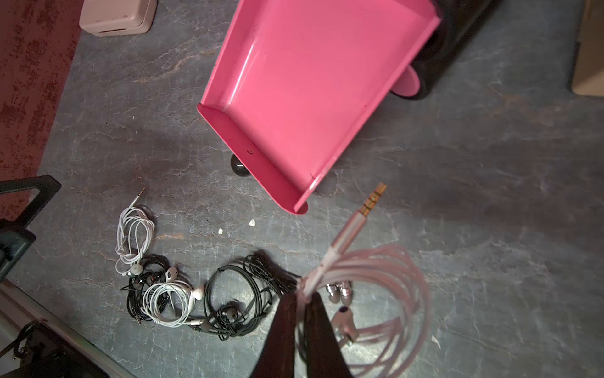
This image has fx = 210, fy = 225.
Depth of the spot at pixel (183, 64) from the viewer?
Roughly 348 millimetres
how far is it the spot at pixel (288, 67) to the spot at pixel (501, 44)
Roughly 216 millimetres
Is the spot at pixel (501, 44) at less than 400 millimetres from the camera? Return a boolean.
True
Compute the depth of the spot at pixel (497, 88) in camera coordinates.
Roughly 210 millimetres
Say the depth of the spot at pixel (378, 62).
Roughly 182 millimetres
